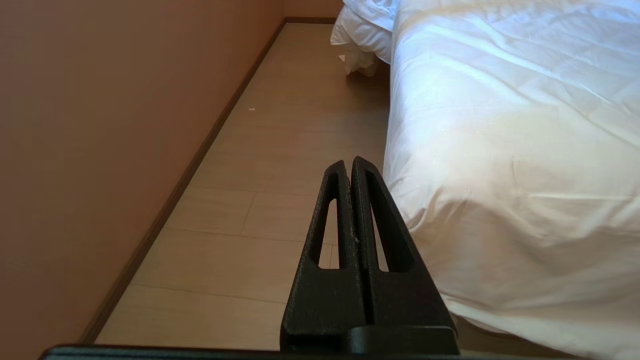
- the spot at pixel (172, 125) depth value: 110.7 cm
- sensor-to-spot at pixel (355, 77) distance: 181.0 cm
- the spot at pixel (439, 55) observed depth: 63.1 cm
- camera proximity the spot at pixel (39, 176) vs the spot at pixel (375, 100): the spot at pixel (39, 176)
- estimated 3D distance, the spot at pixel (375, 100) to the spot at pixel (172, 125): 96.3 cm
- depth of the spot at pixel (238, 279): 93.9 cm
- point-to-point distance the spot at pixel (234, 165)–the spot at pixel (355, 77): 91.1 cm
